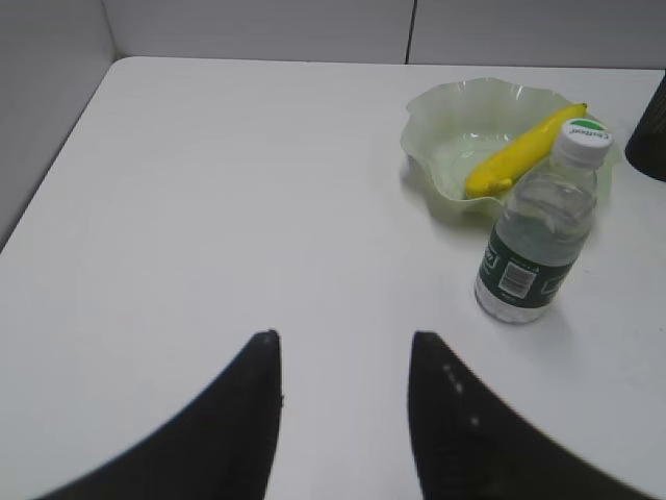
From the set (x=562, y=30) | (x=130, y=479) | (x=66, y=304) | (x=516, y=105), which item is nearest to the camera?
(x=130, y=479)

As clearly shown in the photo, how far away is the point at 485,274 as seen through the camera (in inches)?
15.65

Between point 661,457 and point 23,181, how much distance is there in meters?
0.572

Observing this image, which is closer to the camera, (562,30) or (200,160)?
(200,160)

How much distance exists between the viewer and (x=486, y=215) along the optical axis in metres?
0.483

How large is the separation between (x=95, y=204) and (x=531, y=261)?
391mm

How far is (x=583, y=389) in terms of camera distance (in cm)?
37.6

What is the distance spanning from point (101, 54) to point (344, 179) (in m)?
0.362

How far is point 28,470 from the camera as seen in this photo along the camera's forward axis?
32.7 cm

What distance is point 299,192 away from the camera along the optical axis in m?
0.513

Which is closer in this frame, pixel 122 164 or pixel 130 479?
pixel 130 479

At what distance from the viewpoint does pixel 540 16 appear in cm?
66.4

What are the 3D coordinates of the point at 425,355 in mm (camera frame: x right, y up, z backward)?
(18, -25, -103)

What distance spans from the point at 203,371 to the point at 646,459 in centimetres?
30.9

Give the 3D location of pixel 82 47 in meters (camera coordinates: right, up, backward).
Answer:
(-0.289, 0.212, -0.595)

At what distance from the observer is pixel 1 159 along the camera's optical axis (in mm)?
460

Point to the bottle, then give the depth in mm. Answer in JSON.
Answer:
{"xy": [536, 240], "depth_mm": 347}

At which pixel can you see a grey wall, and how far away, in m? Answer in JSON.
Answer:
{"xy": [42, 94], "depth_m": 0.518}

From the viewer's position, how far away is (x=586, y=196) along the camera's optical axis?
0.325m
